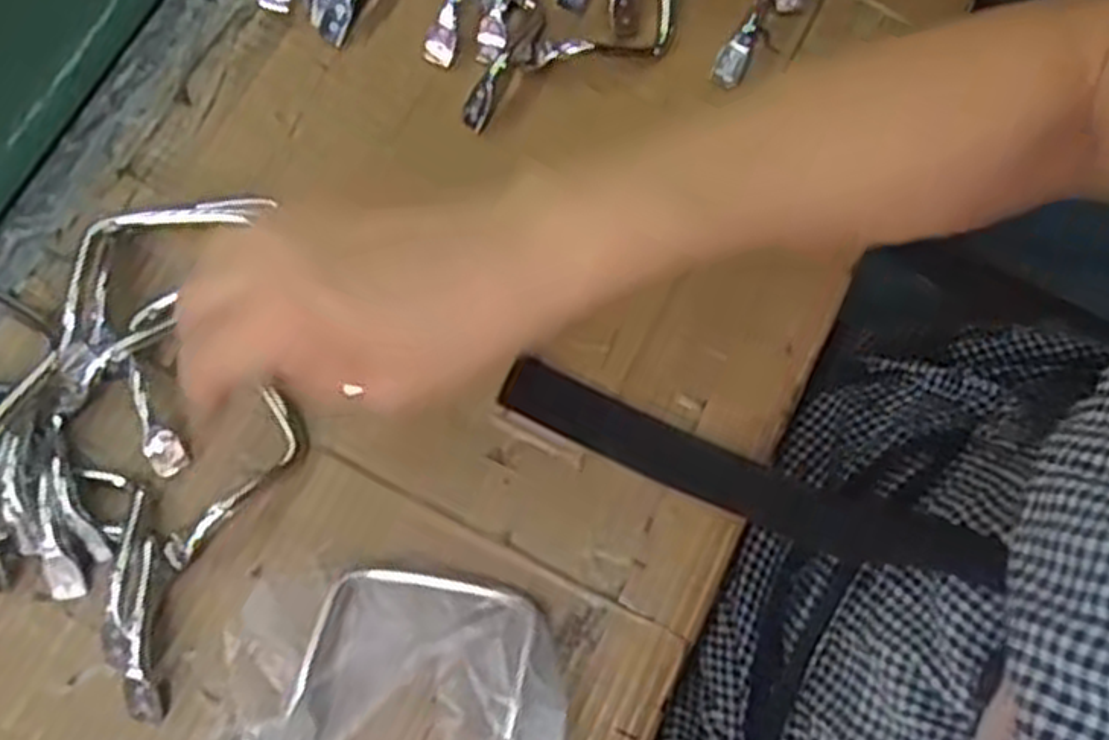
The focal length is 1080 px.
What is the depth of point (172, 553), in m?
0.435
